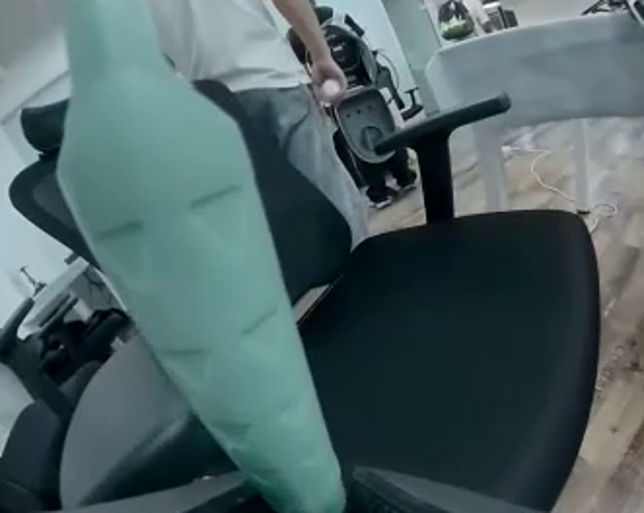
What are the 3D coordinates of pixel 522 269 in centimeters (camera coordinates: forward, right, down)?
(34.9, 26.4, 0.6)

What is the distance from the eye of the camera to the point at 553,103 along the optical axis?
49.7cm

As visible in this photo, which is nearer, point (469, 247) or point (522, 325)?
point (522, 325)

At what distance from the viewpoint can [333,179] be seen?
870mm

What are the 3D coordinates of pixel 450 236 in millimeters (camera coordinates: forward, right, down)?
(496, 221, -41)

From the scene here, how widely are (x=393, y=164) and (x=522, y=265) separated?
1955 mm

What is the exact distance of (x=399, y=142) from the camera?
513 millimetres

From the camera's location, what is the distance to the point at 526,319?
0.29 meters

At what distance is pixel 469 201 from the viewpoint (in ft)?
5.19

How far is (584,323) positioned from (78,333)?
5.429 feet

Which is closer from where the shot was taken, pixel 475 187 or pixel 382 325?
pixel 382 325

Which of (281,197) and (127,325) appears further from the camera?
(127,325)

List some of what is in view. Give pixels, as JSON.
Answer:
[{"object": "broom", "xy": [191, 210]}]

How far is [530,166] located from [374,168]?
103.3 centimetres

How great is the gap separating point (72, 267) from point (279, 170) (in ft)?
5.42

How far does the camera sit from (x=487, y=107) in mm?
394

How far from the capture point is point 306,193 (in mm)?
654

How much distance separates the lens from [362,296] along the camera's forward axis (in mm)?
484
